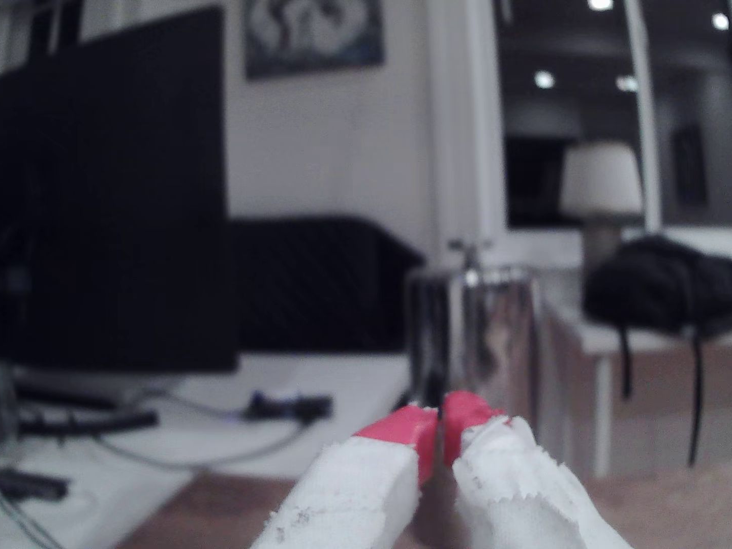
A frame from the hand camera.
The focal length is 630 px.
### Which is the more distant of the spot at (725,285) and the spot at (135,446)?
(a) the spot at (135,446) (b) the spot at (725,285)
(b) the spot at (725,285)

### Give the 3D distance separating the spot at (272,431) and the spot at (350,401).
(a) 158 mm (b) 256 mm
(a) 158 mm

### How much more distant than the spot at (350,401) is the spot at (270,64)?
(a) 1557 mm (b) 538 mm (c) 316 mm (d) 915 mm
(d) 915 mm

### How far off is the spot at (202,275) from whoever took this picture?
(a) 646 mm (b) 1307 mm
(a) 646 mm

